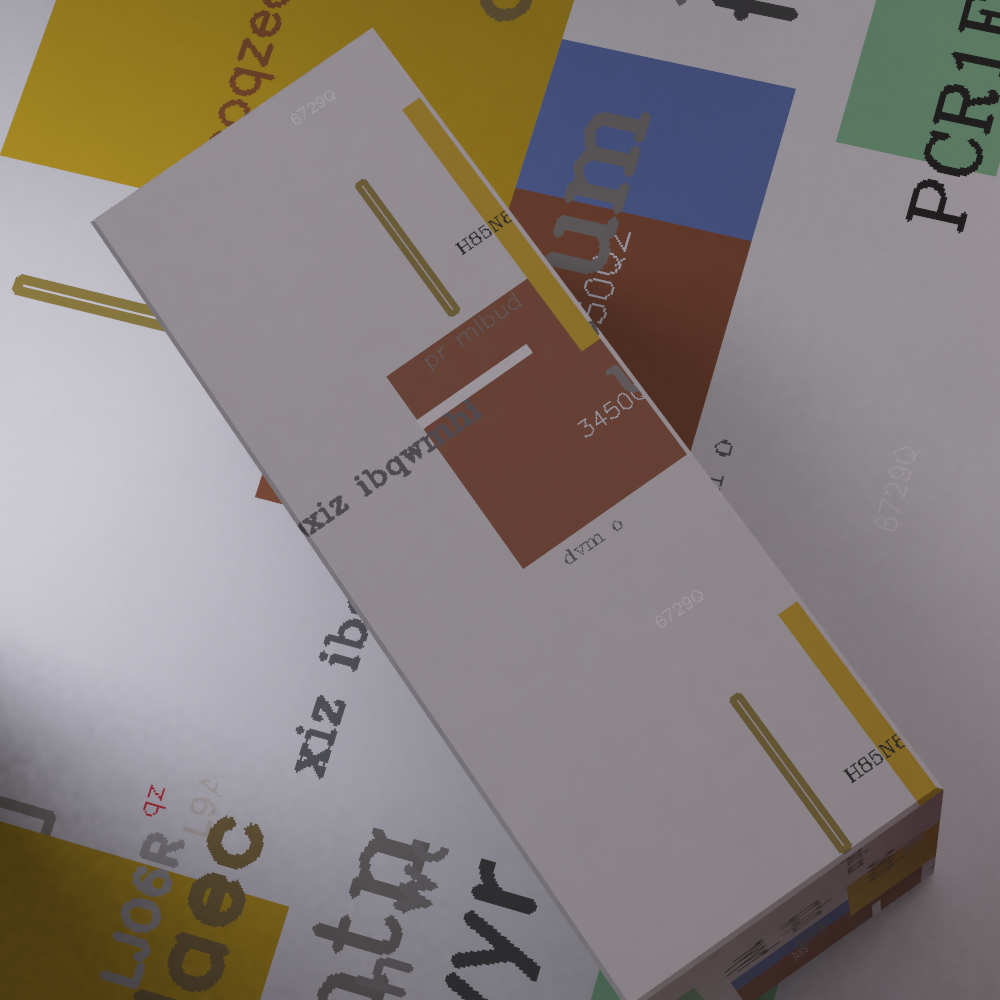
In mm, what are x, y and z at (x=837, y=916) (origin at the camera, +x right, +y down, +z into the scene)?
(61, 75, 464)

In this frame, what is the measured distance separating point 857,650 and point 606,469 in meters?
0.111

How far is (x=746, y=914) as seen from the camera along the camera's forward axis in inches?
15.84

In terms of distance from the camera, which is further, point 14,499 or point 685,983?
point 14,499

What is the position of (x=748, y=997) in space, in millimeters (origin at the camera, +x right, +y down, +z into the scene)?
(47, 95, 489)

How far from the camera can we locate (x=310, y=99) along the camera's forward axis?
0.451 m

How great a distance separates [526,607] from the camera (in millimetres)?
421

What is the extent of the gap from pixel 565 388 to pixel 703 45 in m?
0.153

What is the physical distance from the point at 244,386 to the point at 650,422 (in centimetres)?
7.0

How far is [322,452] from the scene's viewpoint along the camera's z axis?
17.05 inches

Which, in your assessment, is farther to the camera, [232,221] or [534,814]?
[232,221]

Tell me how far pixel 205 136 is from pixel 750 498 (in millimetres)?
147

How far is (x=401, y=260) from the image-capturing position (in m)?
0.440

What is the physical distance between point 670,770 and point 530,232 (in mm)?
174

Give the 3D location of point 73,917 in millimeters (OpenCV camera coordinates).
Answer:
(-87, 85, 525)

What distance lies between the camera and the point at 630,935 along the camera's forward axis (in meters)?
0.404

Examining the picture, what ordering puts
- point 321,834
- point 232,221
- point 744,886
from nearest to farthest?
point 744,886 < point 232,221 < point 321,834

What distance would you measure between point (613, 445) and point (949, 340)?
0.130 m

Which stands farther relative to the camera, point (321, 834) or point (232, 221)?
point (321, 834)

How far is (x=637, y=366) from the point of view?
0.539 m

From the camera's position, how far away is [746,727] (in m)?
0.410

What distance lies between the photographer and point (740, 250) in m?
0.542

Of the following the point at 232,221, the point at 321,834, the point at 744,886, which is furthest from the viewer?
the point at 321,834
